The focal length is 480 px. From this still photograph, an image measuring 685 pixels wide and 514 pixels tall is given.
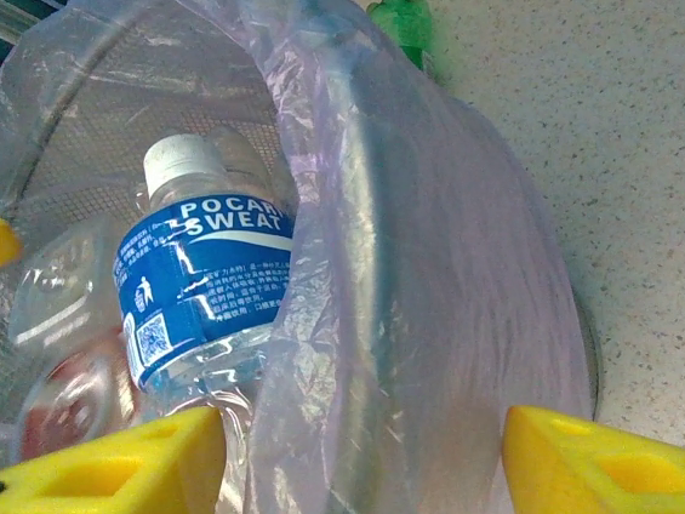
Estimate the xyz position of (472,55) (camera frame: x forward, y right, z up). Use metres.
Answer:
(0.413, 0.115, 0.179)

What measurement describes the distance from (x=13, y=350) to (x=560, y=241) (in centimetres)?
33.9

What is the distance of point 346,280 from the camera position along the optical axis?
0.08 metres

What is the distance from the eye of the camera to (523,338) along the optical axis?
0.11m

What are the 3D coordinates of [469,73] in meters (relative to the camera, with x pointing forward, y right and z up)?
(0.411, 0.112, 0.161)

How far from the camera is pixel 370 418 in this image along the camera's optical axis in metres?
0.07

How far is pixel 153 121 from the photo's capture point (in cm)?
23.6

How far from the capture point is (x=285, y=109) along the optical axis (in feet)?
0.35

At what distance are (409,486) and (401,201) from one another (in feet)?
0.16

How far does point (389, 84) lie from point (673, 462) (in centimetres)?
8.0

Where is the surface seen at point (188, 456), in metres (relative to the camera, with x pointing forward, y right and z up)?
(0.077, -0.025, -0.032)

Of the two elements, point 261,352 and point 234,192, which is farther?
point 234,192

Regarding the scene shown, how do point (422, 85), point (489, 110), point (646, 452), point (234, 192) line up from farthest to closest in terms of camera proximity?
1. point (489, 110)
2. point (234, 192)
3. point (422, 85)
4. point (646, 452)

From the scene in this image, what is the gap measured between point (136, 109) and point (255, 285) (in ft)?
0.47

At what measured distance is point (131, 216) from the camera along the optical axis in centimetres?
26.2

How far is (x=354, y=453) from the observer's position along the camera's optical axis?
0.239 ft

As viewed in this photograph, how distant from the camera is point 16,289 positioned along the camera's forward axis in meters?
0.25

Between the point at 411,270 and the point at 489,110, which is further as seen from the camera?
the point at 489,110

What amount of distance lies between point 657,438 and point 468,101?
28.7 cm

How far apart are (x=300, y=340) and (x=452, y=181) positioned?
4.8 cm

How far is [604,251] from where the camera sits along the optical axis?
0.31 metres

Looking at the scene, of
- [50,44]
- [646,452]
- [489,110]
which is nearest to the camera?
[646,452]

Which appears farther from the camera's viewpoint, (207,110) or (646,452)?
(207,110)
